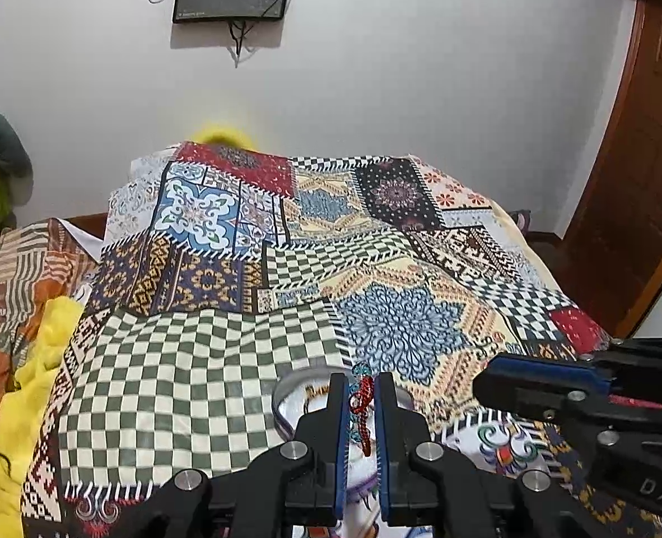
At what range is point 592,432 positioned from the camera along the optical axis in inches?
3.09

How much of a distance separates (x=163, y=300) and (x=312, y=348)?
19.1 centimetres

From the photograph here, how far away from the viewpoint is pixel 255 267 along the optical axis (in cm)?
45.3

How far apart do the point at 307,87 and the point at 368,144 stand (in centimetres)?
37.1

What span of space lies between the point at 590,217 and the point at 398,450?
2.25 meters

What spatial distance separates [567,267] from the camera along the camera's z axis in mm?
1820

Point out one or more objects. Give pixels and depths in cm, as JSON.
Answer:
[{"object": "round silver metal tray", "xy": [285, 390], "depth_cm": 23.9}, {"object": "patchwork bedspread", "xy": [182, 361], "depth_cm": 26.8}]

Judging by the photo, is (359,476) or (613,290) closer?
(359,476)

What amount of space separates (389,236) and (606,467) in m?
0.44

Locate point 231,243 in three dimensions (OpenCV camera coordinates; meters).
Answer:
(-0.140, -0.037, 0.471)

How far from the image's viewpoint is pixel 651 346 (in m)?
0.11

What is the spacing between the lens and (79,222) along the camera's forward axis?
702 mm

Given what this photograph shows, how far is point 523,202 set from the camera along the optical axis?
1797 millimetres

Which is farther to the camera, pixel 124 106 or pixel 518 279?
pixel 124 106

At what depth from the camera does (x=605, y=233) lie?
60.16 inches

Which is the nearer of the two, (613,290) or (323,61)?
(323,61)

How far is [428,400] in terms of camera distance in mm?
255

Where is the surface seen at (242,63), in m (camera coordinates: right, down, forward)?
(-0.347, -0.778, 1.104)
